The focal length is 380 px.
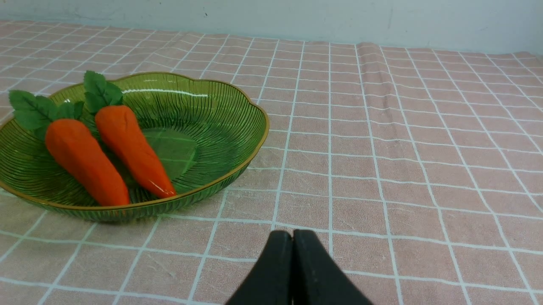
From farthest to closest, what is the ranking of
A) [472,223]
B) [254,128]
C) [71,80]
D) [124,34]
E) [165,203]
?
1. [124,34]
2. [71,80]
3. [254,128]
4. [472,223]
5. [165,203]

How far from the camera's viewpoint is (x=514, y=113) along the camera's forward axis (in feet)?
1.671

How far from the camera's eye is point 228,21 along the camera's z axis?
0.726 meters

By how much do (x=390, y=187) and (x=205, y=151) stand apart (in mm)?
196

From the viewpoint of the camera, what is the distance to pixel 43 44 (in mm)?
660

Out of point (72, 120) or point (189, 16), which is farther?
point (189, 16)

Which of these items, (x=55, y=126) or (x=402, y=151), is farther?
(x=402, y=151)

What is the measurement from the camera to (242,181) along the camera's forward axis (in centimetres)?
37.7

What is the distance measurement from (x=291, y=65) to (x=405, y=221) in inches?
14.52

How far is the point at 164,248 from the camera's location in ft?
1.001

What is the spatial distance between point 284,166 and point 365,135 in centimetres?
11.8

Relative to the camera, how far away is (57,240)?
0.308 meters

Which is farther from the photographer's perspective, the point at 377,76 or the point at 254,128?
the point at 377,76

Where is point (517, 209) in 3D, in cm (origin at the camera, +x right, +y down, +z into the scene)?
(21.9, 4.6, 35.6)

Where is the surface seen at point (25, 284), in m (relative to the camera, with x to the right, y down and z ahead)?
(-0.180, 0.089, 0.274)

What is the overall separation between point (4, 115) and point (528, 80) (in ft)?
2.410

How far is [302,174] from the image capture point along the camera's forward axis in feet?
1.281

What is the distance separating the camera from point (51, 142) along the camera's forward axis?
36.0cm

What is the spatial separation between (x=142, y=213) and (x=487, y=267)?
0.271 m

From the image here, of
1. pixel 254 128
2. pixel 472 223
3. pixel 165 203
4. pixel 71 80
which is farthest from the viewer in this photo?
pixel 71 80

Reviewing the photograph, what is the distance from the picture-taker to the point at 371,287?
281 millimetres

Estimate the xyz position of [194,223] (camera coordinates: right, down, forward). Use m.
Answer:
(-0.073, 0.055, 0.328)

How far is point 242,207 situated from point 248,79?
0.282 meters
